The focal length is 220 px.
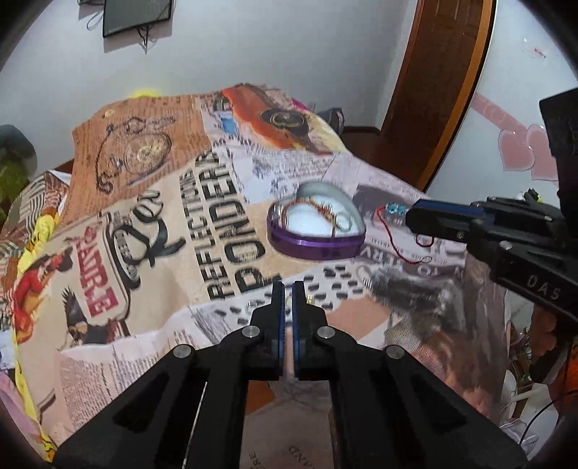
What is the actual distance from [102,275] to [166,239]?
9.3 cm

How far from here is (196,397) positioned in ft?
0.178

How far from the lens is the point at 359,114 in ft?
5.935

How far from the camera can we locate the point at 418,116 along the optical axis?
1.483 m

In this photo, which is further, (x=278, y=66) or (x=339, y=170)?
(x=278, y=66)

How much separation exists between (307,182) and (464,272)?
0.692 ft

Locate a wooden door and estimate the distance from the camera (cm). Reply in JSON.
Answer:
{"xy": [441, 90], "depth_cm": 117.6}

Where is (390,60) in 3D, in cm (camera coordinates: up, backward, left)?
(155.2, -139.7, -90.9)

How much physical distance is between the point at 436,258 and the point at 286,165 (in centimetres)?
23.8

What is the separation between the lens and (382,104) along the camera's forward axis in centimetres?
178.7

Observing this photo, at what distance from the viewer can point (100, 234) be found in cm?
20.4

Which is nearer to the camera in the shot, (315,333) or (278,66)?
(315,333)

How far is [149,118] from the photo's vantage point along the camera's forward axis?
1.462 ft

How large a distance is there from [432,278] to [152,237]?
0.981ft

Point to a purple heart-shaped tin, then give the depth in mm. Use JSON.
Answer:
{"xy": [318, 242], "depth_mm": 202}

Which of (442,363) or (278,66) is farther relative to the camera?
(278,66)

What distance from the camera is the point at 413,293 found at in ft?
0.587

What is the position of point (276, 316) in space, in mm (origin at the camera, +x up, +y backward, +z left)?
(-36, -90, 6)

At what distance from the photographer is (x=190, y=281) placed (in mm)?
178
